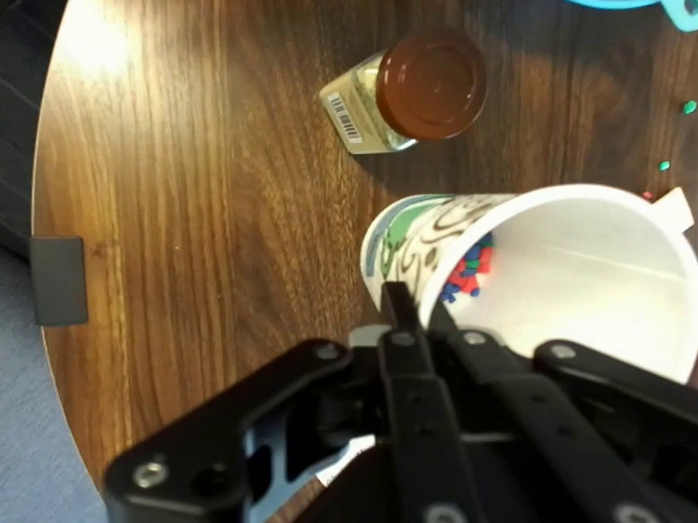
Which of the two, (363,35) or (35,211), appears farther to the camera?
(363,35)

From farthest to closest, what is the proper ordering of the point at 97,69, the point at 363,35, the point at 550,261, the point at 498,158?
the point at 498,158, the point at 363,35, the point at 97,69, the point at 550,261

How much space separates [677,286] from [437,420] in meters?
0.111

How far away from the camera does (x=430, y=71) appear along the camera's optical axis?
8.42 inches

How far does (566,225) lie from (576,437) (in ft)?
0.372

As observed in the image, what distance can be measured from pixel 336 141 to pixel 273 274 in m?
0.088

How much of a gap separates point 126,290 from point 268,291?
8.2 centimetres

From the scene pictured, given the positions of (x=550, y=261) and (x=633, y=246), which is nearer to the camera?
(x=633, y=246)

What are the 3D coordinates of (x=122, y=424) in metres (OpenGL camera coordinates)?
(-0.136, -0.098, -0.310)

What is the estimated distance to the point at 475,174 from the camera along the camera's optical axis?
34.3 centimetres

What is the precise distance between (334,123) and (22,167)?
3.746 ft

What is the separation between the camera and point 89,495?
0.248 ft

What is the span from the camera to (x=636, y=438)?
0.360 feet

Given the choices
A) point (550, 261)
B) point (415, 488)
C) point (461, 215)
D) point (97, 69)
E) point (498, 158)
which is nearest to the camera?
point (415, 488)

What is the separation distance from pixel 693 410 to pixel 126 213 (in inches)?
10.64

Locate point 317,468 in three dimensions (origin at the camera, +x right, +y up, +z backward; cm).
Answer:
(-0.7, -4.6, -11.8)

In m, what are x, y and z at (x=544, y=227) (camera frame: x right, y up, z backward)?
(0.071, 0.012, -0.200)

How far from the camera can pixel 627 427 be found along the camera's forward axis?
0.111m

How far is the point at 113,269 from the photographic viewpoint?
0.963ft

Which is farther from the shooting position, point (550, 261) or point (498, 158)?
point (498, 158)

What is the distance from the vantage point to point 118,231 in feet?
0.954

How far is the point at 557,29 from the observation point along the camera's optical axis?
34.0cm

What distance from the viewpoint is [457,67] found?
21.6 cm
